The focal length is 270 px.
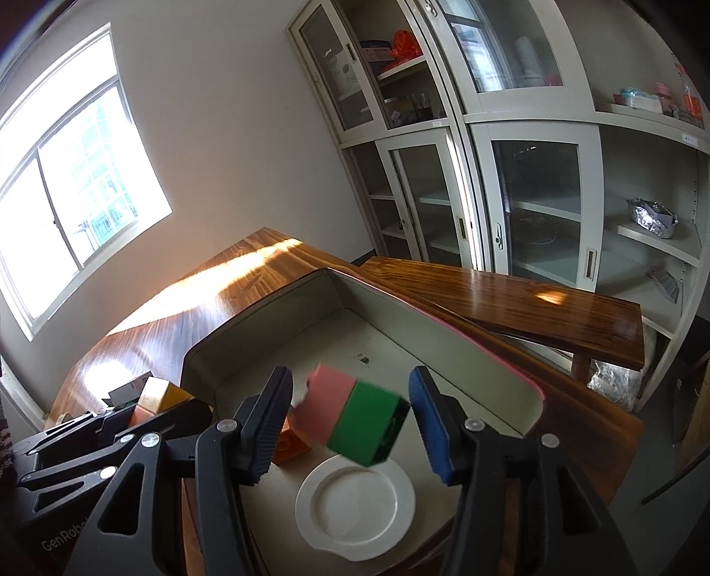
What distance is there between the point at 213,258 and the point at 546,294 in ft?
3.211

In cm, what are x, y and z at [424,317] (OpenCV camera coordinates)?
(4.6, 0.9, 16.5)

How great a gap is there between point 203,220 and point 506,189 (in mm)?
1316

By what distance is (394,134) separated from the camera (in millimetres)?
961

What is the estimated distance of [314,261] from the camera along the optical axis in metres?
0.447

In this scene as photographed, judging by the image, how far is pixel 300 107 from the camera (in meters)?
1.176

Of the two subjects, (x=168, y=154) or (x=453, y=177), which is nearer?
(x=453, y=177)

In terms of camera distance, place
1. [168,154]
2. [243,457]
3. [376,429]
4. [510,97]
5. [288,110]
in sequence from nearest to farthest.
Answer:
1. [243,457]
2. [376,429]
3. [510,97]
4. [168,154]
5. [288,110]

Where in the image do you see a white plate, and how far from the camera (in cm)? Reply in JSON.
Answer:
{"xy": [355, 505], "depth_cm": 11.2}

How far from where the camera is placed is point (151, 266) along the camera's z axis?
1.108 meters

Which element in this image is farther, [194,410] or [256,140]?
[256,140]

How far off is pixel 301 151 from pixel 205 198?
1.836 ft

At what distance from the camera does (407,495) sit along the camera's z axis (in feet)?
0.352

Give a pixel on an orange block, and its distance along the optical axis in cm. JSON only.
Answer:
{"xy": [291, 443], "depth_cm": 16.0}

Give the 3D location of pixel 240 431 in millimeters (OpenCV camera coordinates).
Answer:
(-35, 40, 74)

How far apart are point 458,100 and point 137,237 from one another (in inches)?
58.43

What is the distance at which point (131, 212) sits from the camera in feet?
3.322

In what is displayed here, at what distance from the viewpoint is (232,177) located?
116.6 cm

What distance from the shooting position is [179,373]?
12.32 inches
